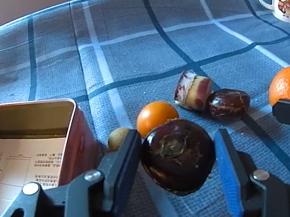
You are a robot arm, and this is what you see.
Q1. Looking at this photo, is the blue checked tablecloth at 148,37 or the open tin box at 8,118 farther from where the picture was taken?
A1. The blue checked tablecloth

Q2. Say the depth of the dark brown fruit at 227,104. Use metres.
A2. 0.179 metres

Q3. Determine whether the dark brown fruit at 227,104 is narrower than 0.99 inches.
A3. No

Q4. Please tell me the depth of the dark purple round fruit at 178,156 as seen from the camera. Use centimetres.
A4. 10.9 centimetres

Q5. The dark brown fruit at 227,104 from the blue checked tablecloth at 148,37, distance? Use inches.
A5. 7.5 inches

